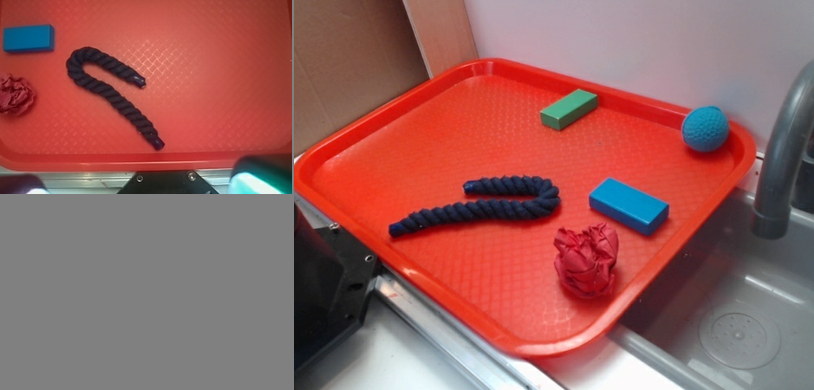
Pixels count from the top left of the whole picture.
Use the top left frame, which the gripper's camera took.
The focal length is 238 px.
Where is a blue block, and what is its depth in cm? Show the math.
Pixel: (29, 38)
Opposite edges: (3, 40), (54, 37)
Apparent size = sqrt((54 - 3)**2 + (40 - 37)**2) = 51 px
Physical size ~ 6.2 cm
Distance from the camera = focal length * physical size / apparent size = 238 * 6.2 / 51 = 28.9 cm
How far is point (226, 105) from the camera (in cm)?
28.3
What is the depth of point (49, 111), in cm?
28.5
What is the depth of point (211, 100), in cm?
28.4
